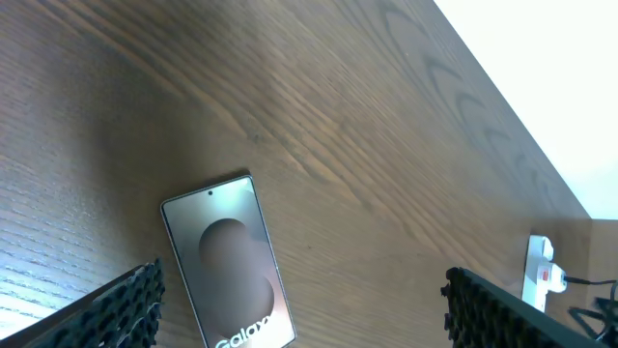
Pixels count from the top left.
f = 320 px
Is the phone at pixel (213, 217) left or right of the robot hand?
left
